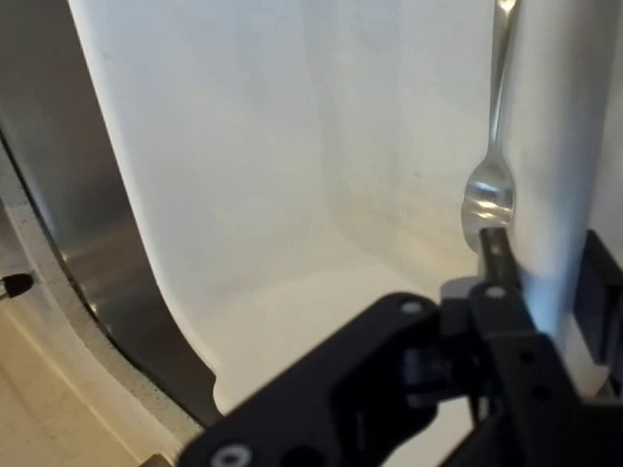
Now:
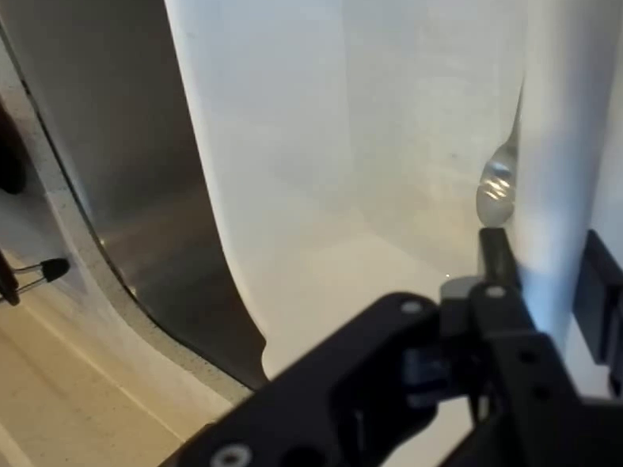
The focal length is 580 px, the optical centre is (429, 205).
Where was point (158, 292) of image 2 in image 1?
[120, 310]
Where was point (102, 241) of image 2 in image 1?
[64, 257]
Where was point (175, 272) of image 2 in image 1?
[139, 291]
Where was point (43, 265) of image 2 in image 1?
[5, 281]
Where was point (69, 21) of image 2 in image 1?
[31, 33]
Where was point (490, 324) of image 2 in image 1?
on the gripper
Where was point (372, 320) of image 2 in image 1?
on the gripper
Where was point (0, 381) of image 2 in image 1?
out of view
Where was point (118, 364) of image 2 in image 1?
[84, 383]
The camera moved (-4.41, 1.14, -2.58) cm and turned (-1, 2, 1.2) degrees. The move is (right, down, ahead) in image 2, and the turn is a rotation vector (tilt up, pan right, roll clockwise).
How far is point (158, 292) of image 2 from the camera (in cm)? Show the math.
Match in image 1: (120, 310)
Lens distortion: small
Without the rotation = (120, 310) rotated by (1, -2, -1.2) degrees = (97, 308)
Disparity in x = 97 - 158 = -61 px
Pixels from centre = 97 - 429 = -332 px
Depth = (focal length * move right - pixels from centre * move ahead) / disparity = (580 * (-4.41) - (-332) * (-2.58)) / (-61) = (-2557.8 - 856.56) / (-61) = -3414.36 / (-61) = 56.0 cm
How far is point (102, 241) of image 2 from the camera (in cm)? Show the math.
Match in image 1: (64, 257)
Lens distortion: small
Without the rotation = (64, 257) rotated by (1, -2, -1.2) degrees = (37, 256)
Disparity in x = 37 - 102 = -65 px
Pixels from centre = 37 - 429 = -392 px
Depth = (focal length * move right - pixels from centre * move ahead) / disparity = (580 * (-4.41) - (-392) * (-2.58)) / (-65) = (-2557.8 - 1011.36) / (-65) = -3569.16 / (-65) = 54.9 cm
